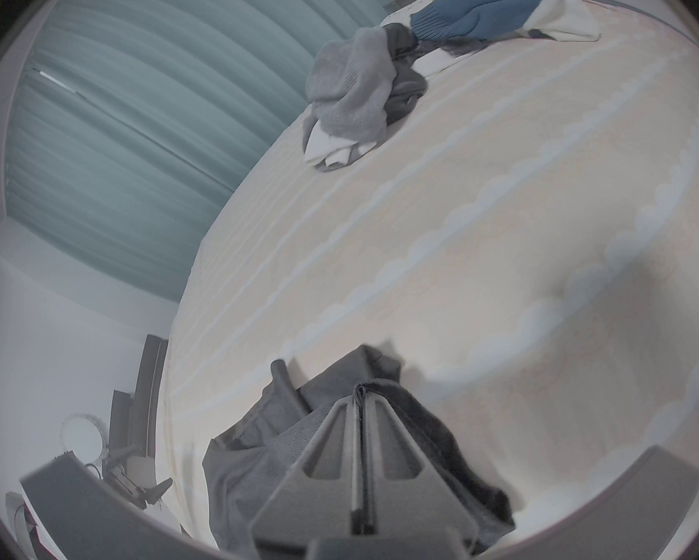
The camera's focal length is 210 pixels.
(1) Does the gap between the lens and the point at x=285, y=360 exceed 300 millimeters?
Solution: nope
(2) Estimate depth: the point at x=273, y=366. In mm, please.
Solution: ~158 millimeters
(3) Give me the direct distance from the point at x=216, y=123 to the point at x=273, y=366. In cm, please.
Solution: ~153.9 centimeters
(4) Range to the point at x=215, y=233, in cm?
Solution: ~90.4 centimeters
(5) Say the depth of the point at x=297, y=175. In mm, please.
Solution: ~376 millimeters
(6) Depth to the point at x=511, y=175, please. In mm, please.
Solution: ~108 millimeters
